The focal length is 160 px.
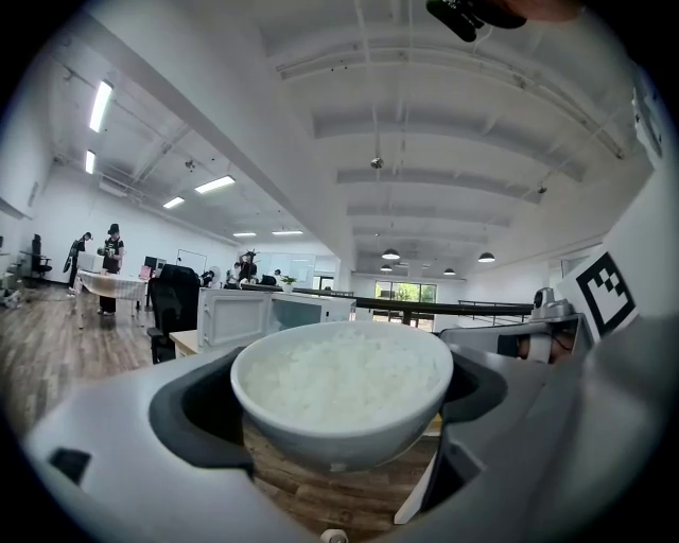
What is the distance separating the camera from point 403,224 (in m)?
4.80

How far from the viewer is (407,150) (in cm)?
242.8

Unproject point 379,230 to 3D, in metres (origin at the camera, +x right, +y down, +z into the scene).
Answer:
(1.337, -1.421, 5.357)

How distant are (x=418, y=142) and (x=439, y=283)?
5251mm

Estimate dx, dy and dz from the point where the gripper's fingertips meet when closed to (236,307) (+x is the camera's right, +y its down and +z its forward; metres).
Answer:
(-0.443, 0.094, 0.483)

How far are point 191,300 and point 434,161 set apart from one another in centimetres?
436.5

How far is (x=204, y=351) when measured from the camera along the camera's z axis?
43.1 cm

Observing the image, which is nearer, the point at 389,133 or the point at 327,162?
the point at 389,133

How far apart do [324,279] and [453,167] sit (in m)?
4.97

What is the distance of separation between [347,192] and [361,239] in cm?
208.8

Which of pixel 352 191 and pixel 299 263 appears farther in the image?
pixel 299 263

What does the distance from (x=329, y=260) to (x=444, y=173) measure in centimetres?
433.3

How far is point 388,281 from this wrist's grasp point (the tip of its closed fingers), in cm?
631.0

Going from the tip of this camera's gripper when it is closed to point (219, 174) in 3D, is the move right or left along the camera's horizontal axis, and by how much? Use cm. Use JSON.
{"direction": "left", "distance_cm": 276.5}

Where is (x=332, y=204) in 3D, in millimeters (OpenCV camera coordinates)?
(-183, -1567, 3542)

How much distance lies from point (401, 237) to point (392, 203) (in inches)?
58.81

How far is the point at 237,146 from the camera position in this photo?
3.423 feet

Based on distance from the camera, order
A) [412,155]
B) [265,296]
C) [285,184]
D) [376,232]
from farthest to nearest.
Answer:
[376,232], [412,155], [285,184], [265,296]

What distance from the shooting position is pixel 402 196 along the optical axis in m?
3.84

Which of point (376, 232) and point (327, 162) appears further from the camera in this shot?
point (376, 232)

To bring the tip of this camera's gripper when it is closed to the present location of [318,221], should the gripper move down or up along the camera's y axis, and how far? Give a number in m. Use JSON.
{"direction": "up", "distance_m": 1.027}

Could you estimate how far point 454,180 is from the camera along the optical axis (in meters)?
2.89

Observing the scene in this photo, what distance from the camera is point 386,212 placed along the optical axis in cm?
441.1

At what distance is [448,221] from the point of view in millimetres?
4229

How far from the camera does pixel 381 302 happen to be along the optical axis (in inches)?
43.59

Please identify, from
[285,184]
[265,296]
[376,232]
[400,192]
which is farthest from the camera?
[376,232]

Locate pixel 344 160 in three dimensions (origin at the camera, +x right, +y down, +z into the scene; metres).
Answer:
(0.078, -2.328, 2.963)
